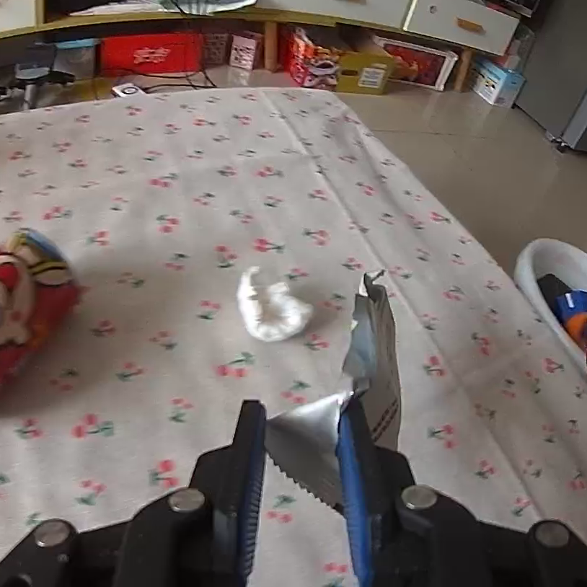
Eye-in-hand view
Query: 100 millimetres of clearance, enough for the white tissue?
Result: yes
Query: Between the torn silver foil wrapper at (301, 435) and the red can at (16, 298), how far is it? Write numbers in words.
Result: one hundred forty millimetres
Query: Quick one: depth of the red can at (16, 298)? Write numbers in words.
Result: one hundred sixty-eight millimetres
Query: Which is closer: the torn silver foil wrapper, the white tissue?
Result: the torn silver foil wrapper
